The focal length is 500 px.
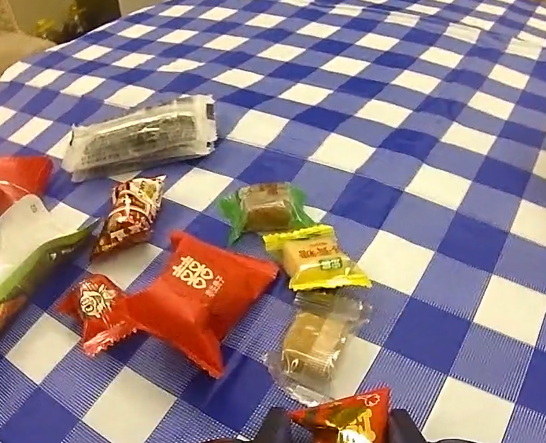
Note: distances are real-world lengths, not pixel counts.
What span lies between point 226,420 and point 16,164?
0.632 feet

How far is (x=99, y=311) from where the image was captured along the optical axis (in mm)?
193

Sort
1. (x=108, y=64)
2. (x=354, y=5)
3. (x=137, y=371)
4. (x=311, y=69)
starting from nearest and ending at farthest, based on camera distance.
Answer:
(x=137, y=371) → (x=311, y=69) → (x=108, y=64) → (x=354, y=5)

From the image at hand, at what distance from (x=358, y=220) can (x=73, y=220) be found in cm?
14.8

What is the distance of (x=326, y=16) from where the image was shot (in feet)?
1.465

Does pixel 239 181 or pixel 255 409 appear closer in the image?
pixel 255 409

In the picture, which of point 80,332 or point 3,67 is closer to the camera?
point 80,332

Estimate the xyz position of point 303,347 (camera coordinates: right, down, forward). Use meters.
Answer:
(0.010, 0.044, 0.177)

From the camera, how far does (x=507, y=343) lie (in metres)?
0.181

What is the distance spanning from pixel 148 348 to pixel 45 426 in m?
0.052

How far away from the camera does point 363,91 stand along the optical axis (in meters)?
0.331

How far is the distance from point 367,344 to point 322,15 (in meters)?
0.352

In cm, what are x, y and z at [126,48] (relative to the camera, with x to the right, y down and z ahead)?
(-13.2, -15.7, 43.1)

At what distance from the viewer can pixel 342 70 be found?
1.169ft

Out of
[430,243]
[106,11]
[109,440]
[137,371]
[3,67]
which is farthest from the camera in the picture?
[106,11]

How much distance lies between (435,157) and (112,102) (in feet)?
0.731

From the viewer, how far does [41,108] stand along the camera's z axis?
1.195 ft

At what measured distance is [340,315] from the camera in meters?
0.189

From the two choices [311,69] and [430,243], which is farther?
[311,69]

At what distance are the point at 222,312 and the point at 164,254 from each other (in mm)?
60

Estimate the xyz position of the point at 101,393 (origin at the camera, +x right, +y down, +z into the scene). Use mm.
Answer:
(-67, 63, 182)

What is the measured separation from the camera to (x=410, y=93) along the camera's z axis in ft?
1.071

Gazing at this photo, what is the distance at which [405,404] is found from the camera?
0.551 ft
